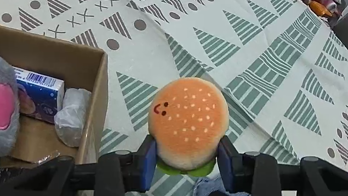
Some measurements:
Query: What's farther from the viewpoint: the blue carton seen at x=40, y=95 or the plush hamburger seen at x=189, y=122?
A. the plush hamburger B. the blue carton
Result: B
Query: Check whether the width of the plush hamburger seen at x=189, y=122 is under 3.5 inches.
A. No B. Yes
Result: B
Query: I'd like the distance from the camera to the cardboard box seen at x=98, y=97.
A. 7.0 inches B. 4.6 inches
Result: A
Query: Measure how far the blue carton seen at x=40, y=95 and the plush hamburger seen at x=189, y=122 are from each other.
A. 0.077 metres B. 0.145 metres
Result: B
